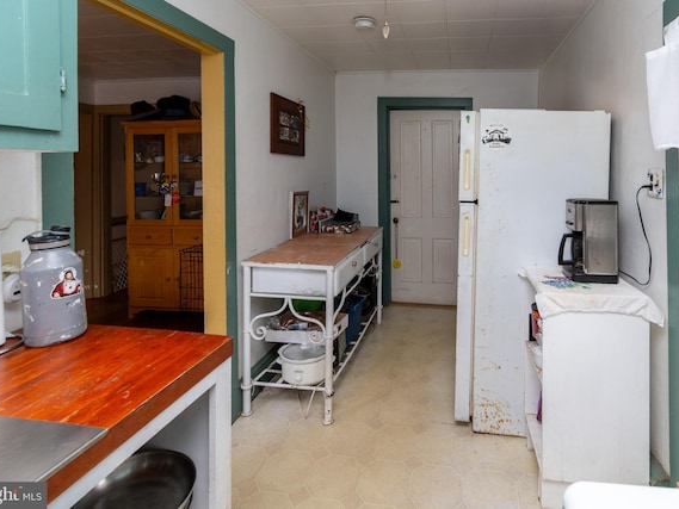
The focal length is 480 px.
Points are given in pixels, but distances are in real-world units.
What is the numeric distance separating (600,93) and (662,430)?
5.72ft

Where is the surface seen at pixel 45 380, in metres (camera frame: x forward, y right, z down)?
(1.05, -0.64, 0.28)

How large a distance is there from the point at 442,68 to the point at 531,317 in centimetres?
301

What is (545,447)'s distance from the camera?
6.17ft

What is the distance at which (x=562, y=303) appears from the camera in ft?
6.07

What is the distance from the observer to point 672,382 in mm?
1827

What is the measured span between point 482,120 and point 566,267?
0.80 metres

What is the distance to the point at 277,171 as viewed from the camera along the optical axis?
3278mm

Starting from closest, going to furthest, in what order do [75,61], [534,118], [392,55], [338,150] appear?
[75,61], [534,118], [392,55], [338,150]

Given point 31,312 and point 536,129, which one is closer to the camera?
point 31,312

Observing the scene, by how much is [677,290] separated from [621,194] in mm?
717

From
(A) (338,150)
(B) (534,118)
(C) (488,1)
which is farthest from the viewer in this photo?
(A) (338,150)

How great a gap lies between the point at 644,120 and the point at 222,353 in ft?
6.40

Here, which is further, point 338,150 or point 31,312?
point 338,150

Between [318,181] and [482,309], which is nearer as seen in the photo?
[482,309]

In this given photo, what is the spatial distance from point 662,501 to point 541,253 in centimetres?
170

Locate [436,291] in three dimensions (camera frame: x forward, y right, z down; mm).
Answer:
(4963, 1007, 385)

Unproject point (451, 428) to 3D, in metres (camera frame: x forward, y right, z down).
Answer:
(2.52, 0.59, 0.92)

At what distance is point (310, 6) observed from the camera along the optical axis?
2.80 meters

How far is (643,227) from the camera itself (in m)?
2.07

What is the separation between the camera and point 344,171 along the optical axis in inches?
192

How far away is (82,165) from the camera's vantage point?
16.2 ft

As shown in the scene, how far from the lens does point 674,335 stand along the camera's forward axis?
179 cm
